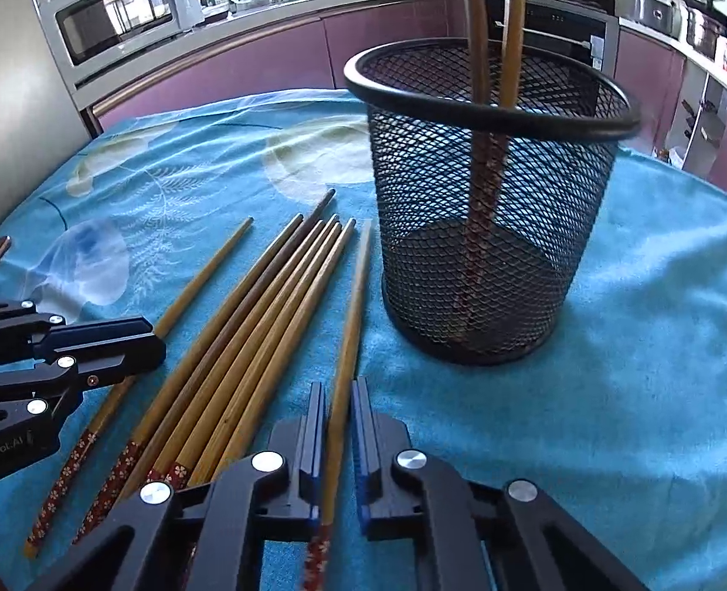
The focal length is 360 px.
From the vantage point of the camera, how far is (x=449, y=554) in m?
0.050

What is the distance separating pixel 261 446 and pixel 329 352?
0.046 metres

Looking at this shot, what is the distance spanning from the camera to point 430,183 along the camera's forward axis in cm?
8.8

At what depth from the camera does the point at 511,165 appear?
0.241ft

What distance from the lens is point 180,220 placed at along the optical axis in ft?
0.704

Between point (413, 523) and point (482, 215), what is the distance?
0.075 metres

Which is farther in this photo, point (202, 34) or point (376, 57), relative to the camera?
point (202, 34)

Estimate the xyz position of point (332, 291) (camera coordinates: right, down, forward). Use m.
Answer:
(-0.014, -0.002, 0.163)

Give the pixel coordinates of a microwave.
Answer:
(122, 16)

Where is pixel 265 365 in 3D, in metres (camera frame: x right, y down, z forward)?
(-0.039, 0.028, 0.138)

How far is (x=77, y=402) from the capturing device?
0.097m

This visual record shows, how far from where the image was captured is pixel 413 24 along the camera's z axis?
1247 millimetres

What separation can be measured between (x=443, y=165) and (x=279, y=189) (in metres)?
0.164

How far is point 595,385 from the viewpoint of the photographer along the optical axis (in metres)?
0.118

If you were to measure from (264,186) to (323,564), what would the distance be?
0.216 metres

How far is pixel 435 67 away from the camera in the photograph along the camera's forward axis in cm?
11.4

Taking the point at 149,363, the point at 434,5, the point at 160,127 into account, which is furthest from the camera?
the point at 434,5

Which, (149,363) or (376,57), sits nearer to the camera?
(376,57)
